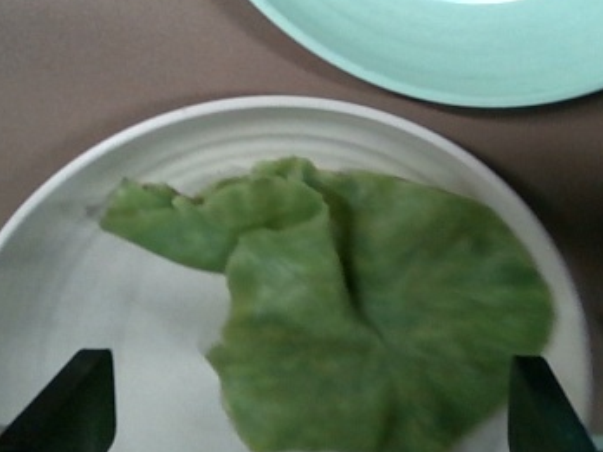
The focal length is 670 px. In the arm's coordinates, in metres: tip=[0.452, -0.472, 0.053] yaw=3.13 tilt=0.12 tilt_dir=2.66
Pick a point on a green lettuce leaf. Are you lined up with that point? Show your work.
Green lettuce leaf: pixel (350, 309)
Spot straight below the gripper: (306, 313)
Offset right in the image ≈ 0.014 m
Offset up in the image ≈ 0.000 m
Image right, in the arm's axes = (cos(yaw), sin(yaw)) = (cos(3.13), sin(3.13)) = (-1.000, 0.012)
Image up, in the arm's axes = (-sin(yaw), cos(yaw)) = (-0.012, -1.000)
Move = offset right × image right + offset up × image up = 0.014 × (-1.000, 0.012) + 0.000 × (-0.012, -1.000) = (-0.014, 0.000) m
Target = tip + move = (0.452, -0.472) + (-0.014, 0.000) = (0.438, -0.472) m
Length of the move = √((-0.014)² + 0.000²) = 0.014 m
Lined up (within 0.02 m)? 0.014 < 0.02, so yes
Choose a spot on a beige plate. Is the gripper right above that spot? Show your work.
Beige plate: pixel (58, 265)
Spot straight below the gripper: (306, 313)
Offset right in the image ≈ -0.075 m
Offset up in the image ≈ 0.018 m
Image right, in the arm's axes = (cos(yaw), sin(yaw)) = (cos(3.13), sin(3.13)) = (-1.000, 0.012)
Image up, in the arm's axes = (-sin(yaw), cos(yaw)) = (-0.012, -1.000)
Move = offset right × image right + offset up × image up = -0.075 × (-1.000, 0.012) + 0.018 × (-0.012, -1.000) = (0.075, -0.019) m
Target = tip + move = (0.452, -0.472) + (0.075, -0.019) = (0.527, -0.491) m
Length of the move = √(0.075² + (-0.019)²) = 0.077 m
Lined up (within 0.02 m)? 0.077 ≥ 0.02, so no
